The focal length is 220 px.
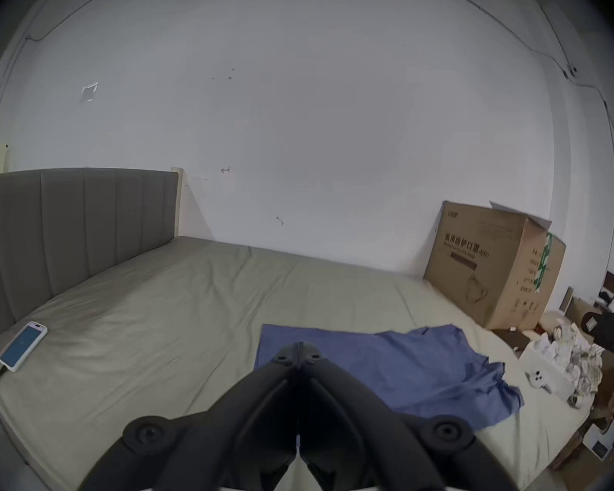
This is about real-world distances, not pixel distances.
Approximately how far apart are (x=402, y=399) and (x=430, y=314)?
48.9cm

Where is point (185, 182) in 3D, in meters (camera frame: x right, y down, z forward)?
(-0.669, -0.357, 1.056)

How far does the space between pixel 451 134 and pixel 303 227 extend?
107.6 cm

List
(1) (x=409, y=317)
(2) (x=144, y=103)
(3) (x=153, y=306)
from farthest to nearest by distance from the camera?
(2) (x=144, y=103)
(1) (x=409, y=317)
(3) (x=153, y=306)

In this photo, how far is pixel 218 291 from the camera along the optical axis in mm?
611

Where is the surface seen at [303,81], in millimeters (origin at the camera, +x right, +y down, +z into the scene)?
(-7, -877, 952)

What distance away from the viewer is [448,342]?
0.524m

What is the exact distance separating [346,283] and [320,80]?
1.052 m

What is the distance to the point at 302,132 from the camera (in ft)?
3.363

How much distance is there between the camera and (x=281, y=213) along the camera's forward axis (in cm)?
112.5

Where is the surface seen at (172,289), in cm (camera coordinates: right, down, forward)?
(-39.9, 12.7, 55.5)

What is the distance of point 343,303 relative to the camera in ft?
2.292

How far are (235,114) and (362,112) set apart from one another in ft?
2.205

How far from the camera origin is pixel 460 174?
1.088 m

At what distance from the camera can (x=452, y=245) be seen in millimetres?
1016

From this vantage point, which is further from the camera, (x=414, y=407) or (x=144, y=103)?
(x=144, y=103)

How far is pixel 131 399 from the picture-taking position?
0.206 meters

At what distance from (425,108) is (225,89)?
3.703 feet

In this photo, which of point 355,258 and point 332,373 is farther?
point 355,258

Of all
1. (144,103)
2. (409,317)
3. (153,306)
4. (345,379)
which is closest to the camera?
(345,379)

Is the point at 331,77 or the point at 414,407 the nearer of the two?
the point at 414,407

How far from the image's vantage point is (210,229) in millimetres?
1127
